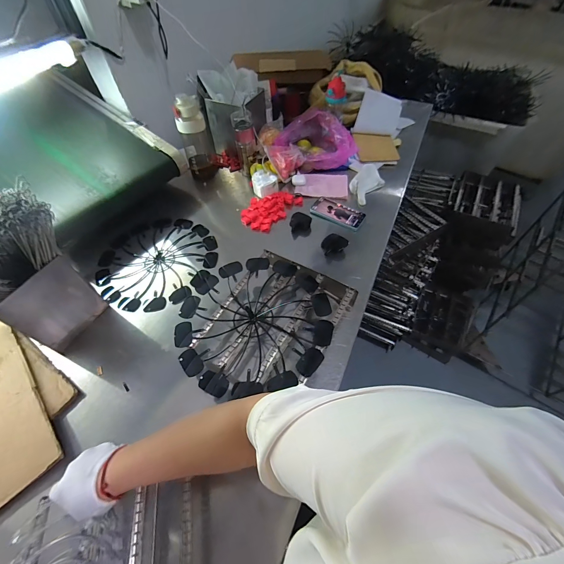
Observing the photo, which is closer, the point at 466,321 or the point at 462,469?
the point at 462,469

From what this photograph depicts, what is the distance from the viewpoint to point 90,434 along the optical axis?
22.47 inches

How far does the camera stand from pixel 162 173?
97.0 centimetres

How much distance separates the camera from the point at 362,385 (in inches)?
55.76

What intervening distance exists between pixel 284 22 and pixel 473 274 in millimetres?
2106

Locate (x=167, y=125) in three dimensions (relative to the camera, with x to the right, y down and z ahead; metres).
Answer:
(-0.435, -0.596, 1.087)

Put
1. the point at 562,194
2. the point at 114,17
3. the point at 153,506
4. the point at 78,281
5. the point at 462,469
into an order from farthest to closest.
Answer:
the point at 562,194
the point at 114,17
the point at 78,281
the point at 153,506
the point at 462,469

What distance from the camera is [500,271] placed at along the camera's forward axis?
4.966ft

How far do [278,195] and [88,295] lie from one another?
1.956 ft

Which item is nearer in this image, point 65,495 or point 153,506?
point 65,495

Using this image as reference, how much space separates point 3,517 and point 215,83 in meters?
1.164

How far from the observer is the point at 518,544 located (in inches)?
4.62

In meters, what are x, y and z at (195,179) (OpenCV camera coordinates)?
(-0.314, -0.374, 1.036)

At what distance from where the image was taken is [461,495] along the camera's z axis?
0.133 meters

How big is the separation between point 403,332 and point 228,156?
108.1cm

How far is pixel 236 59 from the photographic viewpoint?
1.050 m

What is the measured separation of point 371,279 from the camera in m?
0.753

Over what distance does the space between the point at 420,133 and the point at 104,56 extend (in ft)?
3.766

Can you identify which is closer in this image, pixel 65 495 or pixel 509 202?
pixel 65 495

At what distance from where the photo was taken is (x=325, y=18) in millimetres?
2076

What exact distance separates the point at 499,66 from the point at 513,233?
0.872 meters

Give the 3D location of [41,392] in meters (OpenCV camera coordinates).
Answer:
(-0.496, 0.228, 0.588)

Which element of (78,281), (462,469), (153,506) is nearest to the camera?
(462,469)
